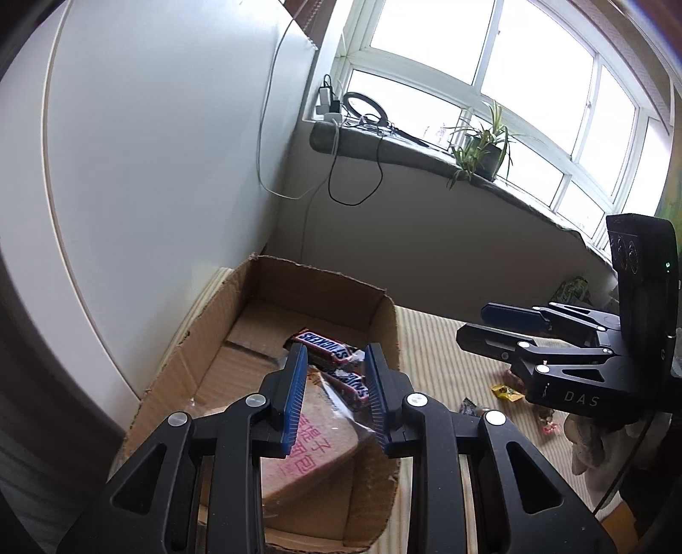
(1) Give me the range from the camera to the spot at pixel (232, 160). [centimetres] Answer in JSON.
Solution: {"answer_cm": 29.7}
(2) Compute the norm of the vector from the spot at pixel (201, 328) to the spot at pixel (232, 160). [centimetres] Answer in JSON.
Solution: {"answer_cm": 22.1}
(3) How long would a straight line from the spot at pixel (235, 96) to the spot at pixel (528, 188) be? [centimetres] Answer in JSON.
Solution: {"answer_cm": 176.0}
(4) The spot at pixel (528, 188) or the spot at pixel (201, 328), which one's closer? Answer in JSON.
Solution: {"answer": "spot at pixel (201, 328)"}
